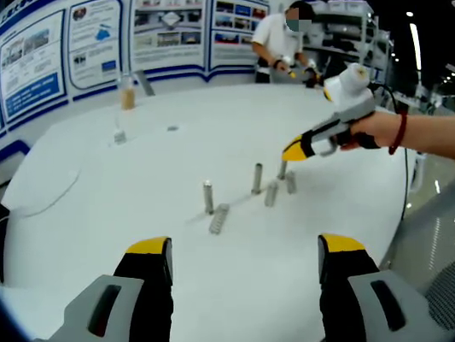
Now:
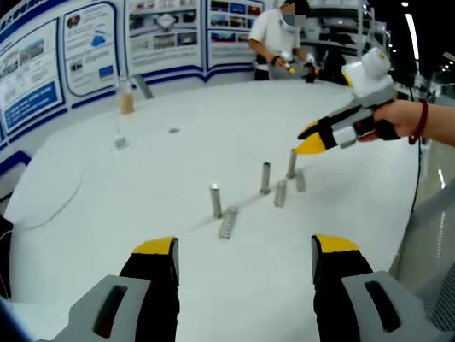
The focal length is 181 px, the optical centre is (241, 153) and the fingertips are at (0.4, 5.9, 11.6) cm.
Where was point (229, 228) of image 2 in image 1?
[219, 225]
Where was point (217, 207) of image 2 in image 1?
[209, 203]
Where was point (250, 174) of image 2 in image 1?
[243, 174]
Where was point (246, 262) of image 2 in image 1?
[235, 257]
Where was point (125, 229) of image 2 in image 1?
[121, 222]
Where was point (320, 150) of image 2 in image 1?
[301, 158]
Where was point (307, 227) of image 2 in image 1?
[296, 227]
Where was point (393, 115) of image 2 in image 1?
[371, 128]
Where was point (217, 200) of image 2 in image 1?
[209, 197]
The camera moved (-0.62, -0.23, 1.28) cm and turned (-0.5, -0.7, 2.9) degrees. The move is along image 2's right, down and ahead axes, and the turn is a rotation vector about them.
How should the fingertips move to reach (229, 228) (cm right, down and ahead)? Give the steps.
Match in image 1: (219, 225)
Lens distortion: small
With the camera's turn undone = (219, 225) rotated by (0.5, 0.7, -2.9) degrees = (225, 224)
Disparity in x = 225 - 229 = -4 px, too small to triangulate
Depth by eye ~ 23.9 cm
Right of the camera ~ -1.8 cm
Down from the camera ~ 10.7 cm
Offset = (right, down, depth) - fingertips = (-1.8, 10.7, 23.9) - (0.4, 5.9, 11.6) = (-2.2, 4.8, 12.3) cm
Between the fingers? no
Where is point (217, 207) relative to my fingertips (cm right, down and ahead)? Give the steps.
Match in image 1: (209, 203)
Lens distortion: small
With the camera's turn undone = (209, 203) rotated by (0.5, 0.7, -2.9) degrees = (214, 203)
Disparity in y = 203 - 207 = -4 px, too small to triangulate
Depth by eye ~ 24.4 cm
Right of the camera ~ -3.4 cm
Down from the camera ~ 7.6 cm
Offset = (right, down, depth) - fingertips = (-3.4, 7.6, 24.4) - (0.4, 5.9, 11.6) = (-3.8, 1.7, 12.8) cm
Between the fingers? no
